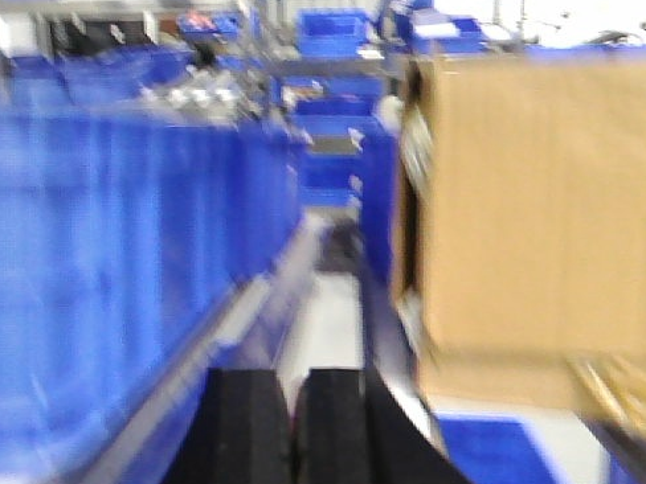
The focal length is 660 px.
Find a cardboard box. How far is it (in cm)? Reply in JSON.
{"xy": [553, 237], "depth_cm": 33.7}
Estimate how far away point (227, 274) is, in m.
0.660
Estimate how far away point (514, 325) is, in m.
0.348
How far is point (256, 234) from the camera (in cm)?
69.2
